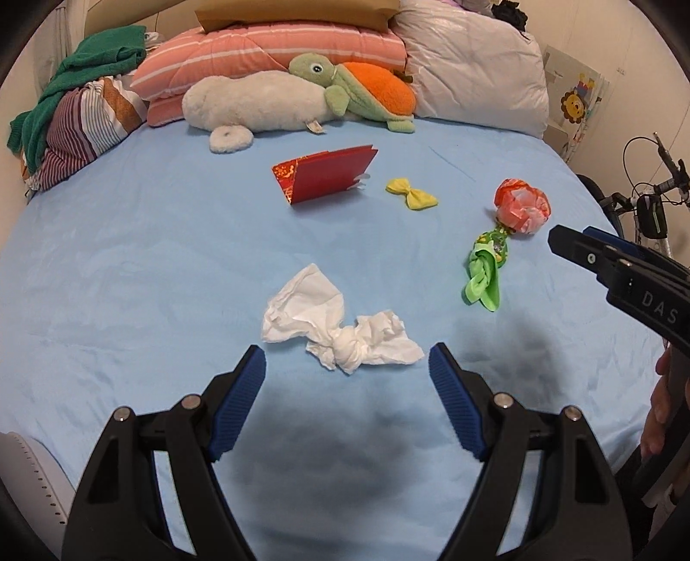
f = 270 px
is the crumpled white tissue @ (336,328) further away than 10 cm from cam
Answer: Yep
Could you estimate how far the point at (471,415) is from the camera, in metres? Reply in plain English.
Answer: The point at (471,415) lies at roughly 0.07 m from the camera.
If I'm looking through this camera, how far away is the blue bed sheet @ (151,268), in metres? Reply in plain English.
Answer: The blue bed sheet @ (151,268) sits 0.24 m from the camera.
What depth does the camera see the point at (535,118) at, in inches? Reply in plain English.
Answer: Looking through the camera, the point at (535,118) is about 19 in away.
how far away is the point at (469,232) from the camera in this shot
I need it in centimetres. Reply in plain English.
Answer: In this image, the depth of the point at (469,232) is roughly 31 cm.
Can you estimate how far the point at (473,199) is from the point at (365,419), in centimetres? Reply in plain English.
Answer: Between the point at (365,419) and the point at (473,199), the distance is 32 cm.
